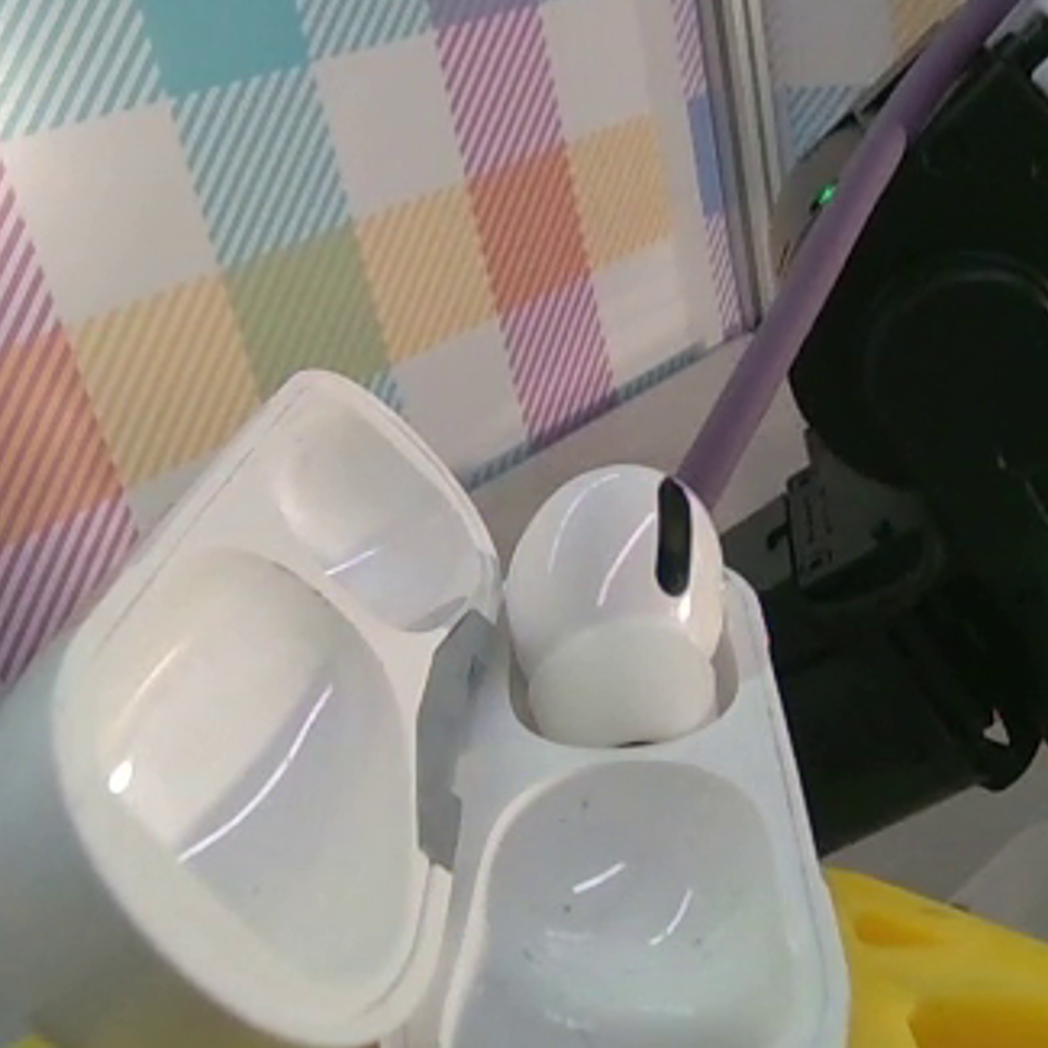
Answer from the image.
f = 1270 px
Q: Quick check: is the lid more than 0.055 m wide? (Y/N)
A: N
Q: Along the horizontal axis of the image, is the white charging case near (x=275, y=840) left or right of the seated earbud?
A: left
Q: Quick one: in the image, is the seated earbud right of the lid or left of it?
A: right
